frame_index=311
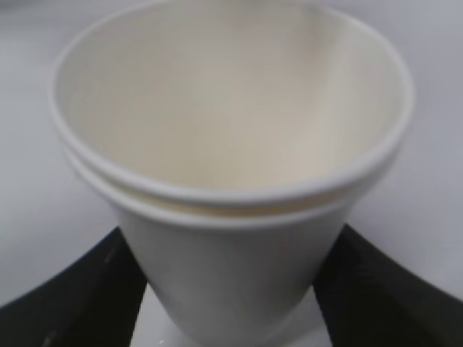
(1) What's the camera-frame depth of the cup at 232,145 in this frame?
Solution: Around 0.132 m.
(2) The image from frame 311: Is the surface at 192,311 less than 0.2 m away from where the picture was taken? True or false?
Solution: True.
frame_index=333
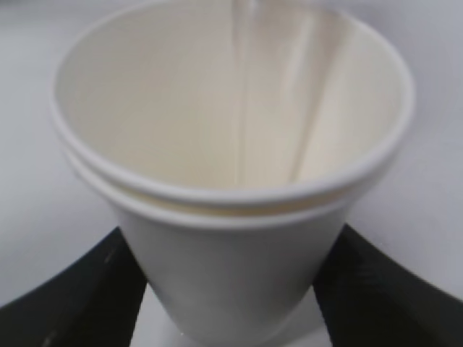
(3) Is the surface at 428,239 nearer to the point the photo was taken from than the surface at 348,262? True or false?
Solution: False.
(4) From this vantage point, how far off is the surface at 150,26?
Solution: Around 0.097 m.
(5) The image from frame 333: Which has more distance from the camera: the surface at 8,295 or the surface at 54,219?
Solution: The surface at 54,219.
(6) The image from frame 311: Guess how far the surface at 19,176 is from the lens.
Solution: Around 0.199 m.
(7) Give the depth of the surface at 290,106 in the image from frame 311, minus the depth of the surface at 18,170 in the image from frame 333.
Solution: -0.083 m.
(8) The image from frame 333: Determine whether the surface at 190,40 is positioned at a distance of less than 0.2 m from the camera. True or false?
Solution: True.
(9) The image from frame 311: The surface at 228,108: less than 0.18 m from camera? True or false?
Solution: True.
